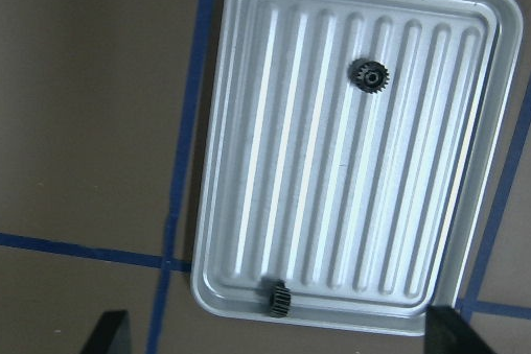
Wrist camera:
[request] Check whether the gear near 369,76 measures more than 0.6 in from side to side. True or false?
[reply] true
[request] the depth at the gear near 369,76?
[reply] Around 13.3 in.
